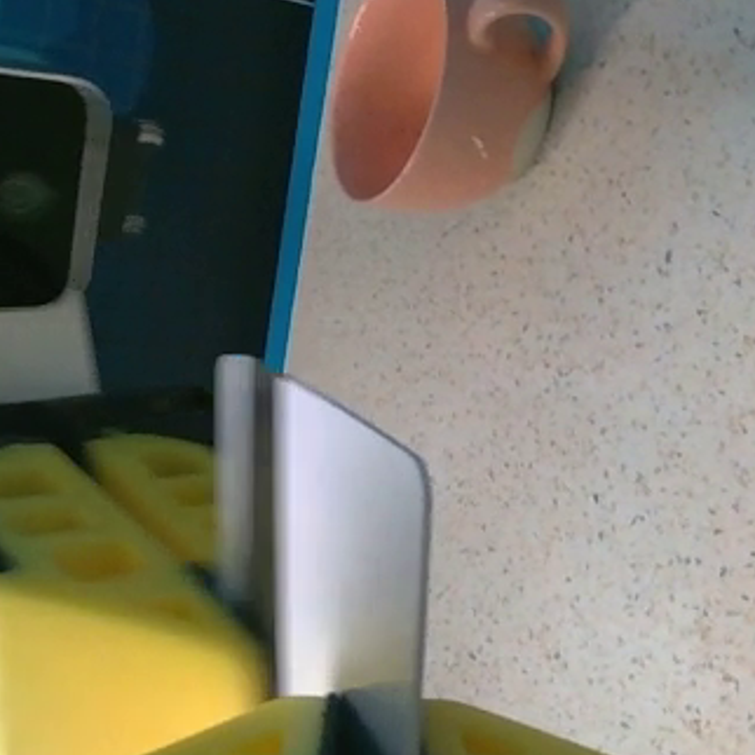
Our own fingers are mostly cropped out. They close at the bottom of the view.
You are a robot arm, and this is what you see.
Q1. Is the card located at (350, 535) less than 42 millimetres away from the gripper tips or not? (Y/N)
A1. Y

